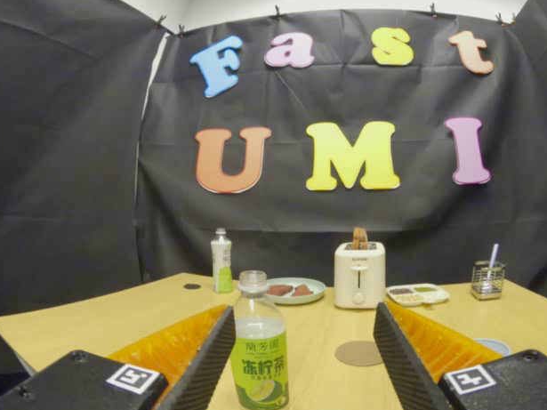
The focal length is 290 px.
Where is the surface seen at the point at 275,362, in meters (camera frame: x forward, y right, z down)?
(0.230, -0.004, 0.169)

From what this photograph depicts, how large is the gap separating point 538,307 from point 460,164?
25.66 inches

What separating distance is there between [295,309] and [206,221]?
1.748 feet

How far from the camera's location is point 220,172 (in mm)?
1051

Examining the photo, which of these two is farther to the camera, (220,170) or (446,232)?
(220,170)

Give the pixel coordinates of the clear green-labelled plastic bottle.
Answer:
[259,353]

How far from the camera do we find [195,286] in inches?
31.24

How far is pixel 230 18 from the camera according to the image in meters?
1.199

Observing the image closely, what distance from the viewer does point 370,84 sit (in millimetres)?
951

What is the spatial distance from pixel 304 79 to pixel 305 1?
628 mm

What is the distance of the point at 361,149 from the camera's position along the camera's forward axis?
3.166ft

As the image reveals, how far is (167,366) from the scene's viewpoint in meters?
0.086

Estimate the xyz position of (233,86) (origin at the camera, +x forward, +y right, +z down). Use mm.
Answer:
(1090, -179, -557)

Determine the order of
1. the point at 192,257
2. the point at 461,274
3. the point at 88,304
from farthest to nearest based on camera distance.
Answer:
the point at 192,257 > the point at 461,274 > the point at 88,304

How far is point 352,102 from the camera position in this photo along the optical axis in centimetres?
97.5

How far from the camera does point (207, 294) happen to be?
28.40 inches

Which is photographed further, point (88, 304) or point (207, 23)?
point (207, 23)

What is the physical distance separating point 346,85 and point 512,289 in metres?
0.992
